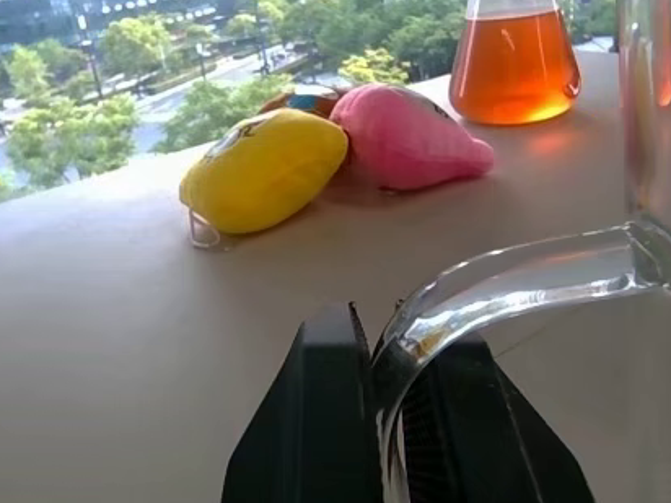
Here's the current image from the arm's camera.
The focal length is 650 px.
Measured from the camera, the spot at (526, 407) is 7.3cm away.
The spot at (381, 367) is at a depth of 8.2cm.
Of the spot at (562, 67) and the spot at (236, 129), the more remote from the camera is the spot at (562, 67).
